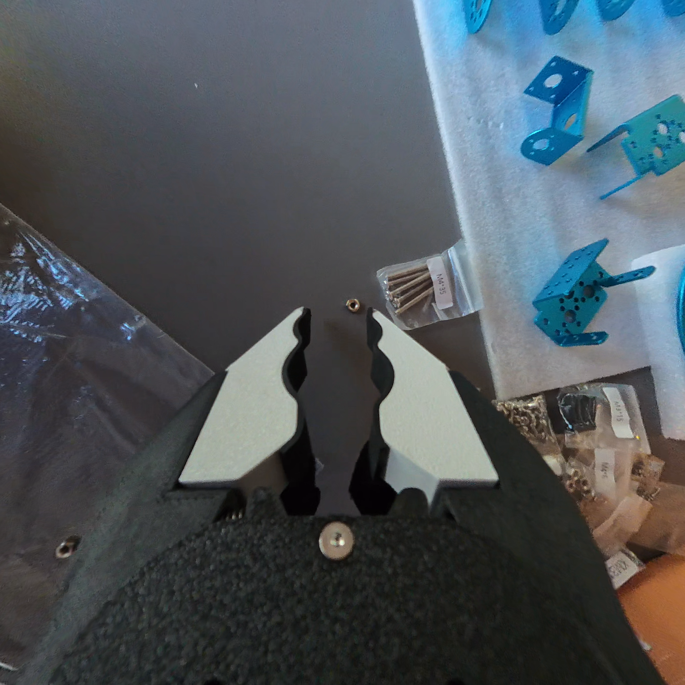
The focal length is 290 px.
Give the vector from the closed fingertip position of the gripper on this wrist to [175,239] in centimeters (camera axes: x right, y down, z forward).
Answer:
(-8.8, -4.0, 0.1)

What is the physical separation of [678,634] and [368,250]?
0.246 meters

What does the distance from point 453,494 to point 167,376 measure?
14.4 centimetres

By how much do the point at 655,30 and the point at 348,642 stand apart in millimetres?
378

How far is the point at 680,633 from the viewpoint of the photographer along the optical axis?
139 millimetres

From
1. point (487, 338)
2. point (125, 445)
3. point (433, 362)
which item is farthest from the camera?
point (487, 338)

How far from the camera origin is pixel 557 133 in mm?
163

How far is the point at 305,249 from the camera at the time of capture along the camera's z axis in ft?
0.535

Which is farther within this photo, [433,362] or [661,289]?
[661,289]

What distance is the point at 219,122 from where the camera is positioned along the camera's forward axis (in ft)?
0.526

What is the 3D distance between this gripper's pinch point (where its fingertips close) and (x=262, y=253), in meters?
0.056

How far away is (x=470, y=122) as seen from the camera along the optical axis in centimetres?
17.9

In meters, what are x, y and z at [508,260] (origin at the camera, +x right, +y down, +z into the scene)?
(0.103, -0.050, 0.177)

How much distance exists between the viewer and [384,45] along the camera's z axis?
17.7cm

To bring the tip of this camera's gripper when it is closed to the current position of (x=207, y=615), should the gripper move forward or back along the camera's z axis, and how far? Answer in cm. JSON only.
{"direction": "back", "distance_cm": 11.1}

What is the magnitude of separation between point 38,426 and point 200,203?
136 millimetres

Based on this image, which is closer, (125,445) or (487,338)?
(125,445)

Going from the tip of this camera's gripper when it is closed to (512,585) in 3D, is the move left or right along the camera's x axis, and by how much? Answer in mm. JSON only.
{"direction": "right", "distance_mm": 27}

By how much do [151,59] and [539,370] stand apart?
11.13 inches

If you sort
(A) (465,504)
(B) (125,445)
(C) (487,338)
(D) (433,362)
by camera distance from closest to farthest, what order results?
(A) (465,504), (D) (433,362), (B) (125,445), (C) (487,338)

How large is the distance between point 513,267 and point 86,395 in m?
0.246

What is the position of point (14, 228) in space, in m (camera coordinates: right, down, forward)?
(-0.162, -0.056, 0.142)

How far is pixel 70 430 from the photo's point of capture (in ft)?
0.460

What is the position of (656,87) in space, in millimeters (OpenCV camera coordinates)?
(218, -177, 200)

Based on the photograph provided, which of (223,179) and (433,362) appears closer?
(433,362)

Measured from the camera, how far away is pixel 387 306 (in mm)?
168

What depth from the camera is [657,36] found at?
20.2cm
